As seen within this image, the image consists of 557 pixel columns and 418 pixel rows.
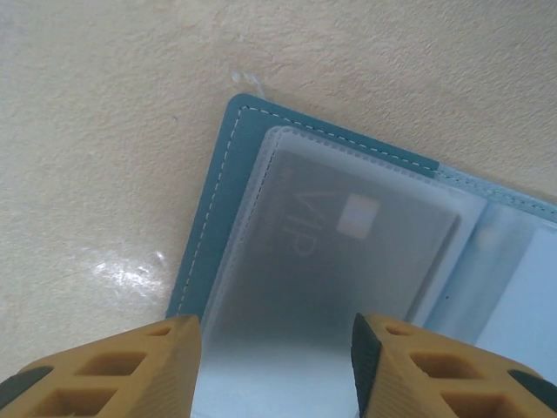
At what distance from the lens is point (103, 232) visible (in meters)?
0.103

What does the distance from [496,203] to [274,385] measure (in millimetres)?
85

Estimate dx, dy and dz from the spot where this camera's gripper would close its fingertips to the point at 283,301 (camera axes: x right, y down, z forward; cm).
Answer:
(0.1, -0.6, 0.6)

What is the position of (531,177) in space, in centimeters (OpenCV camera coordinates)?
(7.3, -0.9, 9.8)

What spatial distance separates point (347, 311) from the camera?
0.101 metres

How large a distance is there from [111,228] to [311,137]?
65mm

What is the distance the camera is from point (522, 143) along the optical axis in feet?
0.314

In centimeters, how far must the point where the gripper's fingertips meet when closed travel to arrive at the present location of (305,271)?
1.8

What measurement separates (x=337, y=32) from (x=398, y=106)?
26 mm

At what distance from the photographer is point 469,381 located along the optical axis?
0.196 feet

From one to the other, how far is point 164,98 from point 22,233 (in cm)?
6.0

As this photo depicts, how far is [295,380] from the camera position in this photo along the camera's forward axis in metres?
0.105

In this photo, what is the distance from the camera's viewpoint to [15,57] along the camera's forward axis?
0.303ft

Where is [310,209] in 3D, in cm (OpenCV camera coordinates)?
(0.9, 0.1, 9.6)

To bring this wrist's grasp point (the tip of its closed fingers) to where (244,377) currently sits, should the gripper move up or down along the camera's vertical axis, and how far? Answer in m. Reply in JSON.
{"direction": "down", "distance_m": 0.019}

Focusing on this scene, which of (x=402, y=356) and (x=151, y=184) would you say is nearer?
(x=402, y=356)

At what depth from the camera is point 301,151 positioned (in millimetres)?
94

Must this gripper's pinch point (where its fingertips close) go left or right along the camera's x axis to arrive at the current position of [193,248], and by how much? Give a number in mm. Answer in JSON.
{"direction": "left", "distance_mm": 25}

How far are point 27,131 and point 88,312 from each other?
2.24 inches

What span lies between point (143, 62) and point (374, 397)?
102mm

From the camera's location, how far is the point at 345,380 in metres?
0.105

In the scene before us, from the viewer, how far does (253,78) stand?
0.093 meters

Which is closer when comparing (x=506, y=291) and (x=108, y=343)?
(x=108, y=343)

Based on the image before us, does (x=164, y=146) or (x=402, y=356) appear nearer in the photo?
(x=402, y=356)

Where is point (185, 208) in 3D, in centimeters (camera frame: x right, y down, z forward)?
(-2.7, 0.0, 10.1)
